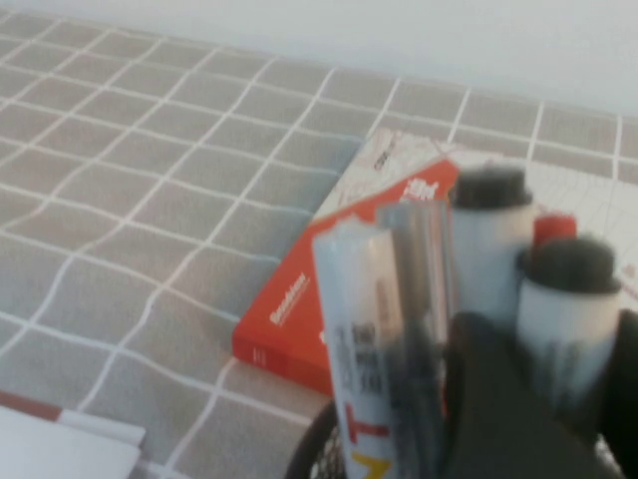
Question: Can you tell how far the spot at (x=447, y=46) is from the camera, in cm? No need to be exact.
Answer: 42

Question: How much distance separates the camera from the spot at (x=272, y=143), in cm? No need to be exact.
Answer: 38

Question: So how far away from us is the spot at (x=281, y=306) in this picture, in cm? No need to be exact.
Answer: 26

